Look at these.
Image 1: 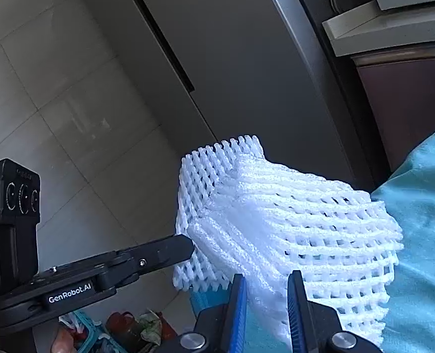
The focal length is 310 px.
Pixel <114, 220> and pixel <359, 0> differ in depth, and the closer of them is pixel <359, 0>.
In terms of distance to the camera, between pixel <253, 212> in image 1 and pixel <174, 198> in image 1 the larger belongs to pixel <174, 198> in image 1.
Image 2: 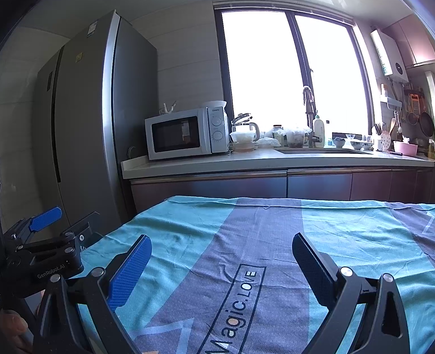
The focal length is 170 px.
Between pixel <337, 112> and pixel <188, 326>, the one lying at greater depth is pixel <337, 112>.
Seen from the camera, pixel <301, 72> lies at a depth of 1.13 m.
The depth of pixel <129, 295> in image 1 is 1.41 m.
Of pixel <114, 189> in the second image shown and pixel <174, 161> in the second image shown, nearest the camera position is pixel <114, 189> in the second image shown.
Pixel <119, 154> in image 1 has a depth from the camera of 1.34 m.
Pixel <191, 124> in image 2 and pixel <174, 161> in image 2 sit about 0.20 m from each other.
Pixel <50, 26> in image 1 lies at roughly 1.11 m from the camera.
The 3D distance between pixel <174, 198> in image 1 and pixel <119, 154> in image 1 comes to 0.34 m.
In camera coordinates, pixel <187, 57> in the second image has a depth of 1.10 m.
